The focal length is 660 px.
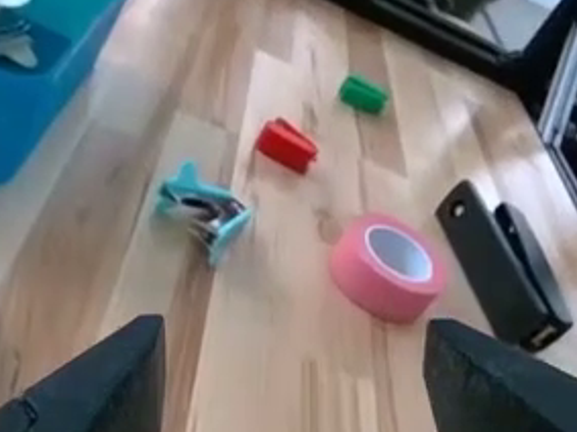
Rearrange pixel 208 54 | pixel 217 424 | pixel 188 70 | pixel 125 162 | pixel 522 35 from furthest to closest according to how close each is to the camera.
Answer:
pixel 522 35 > pixel 208 54 > pixel 188 70 > pixel 125 162 > pixel 217 424

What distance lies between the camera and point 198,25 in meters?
0.54

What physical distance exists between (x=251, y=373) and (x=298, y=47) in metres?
0.38

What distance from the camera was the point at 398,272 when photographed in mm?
371

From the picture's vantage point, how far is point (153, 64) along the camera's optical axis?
18.00 inches

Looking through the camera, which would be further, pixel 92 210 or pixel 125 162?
pixel 125 162

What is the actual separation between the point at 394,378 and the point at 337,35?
42.2 cm

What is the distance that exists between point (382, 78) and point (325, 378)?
39.1 centimetres

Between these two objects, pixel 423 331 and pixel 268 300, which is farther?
pixel 423 331

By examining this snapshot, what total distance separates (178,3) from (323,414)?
15.11 inches

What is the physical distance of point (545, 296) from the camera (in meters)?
0.40

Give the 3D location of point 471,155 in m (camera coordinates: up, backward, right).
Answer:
(0.052, -0.593, 0.159)

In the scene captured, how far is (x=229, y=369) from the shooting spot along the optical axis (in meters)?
0.28

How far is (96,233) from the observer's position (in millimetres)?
309

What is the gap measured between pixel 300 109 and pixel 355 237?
17.2 cm

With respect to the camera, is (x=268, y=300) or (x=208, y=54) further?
(x=208, y=54)

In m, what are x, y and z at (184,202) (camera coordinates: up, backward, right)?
(0.007, -0.334, -0.053)

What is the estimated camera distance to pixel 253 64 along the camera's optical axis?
1.731 ft

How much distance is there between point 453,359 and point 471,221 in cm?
36.3

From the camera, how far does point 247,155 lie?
0.42 meters

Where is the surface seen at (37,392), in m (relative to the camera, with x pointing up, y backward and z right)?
(-0.021, -0.075, -0.030)

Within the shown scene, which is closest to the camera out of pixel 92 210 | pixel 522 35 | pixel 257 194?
pixel 92 210

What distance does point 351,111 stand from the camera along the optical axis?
54.8 centimetres
